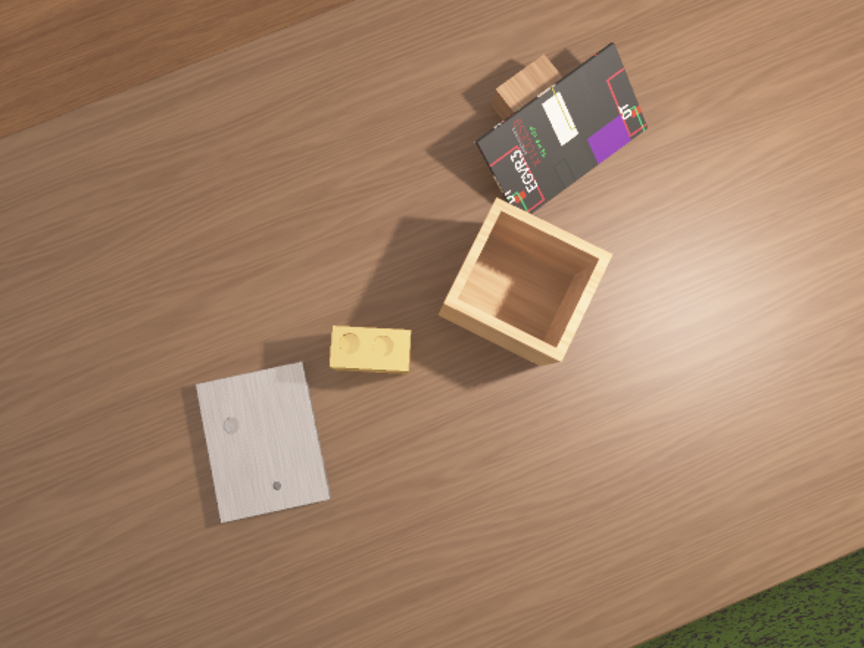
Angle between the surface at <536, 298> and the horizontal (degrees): 0°
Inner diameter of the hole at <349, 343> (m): 0.016 meters
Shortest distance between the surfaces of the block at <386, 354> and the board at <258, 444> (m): 0.025 meters
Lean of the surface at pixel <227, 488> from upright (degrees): 90°
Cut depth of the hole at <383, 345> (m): 0.006 meters
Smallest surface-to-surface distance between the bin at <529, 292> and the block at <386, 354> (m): 0.030 meters
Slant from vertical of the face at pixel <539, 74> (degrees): 90°
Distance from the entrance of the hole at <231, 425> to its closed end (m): 0.006 meters
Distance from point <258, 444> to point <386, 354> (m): 0.135 meters
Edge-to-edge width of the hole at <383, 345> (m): 0.016 meters
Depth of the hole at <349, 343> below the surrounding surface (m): 0.009 meters
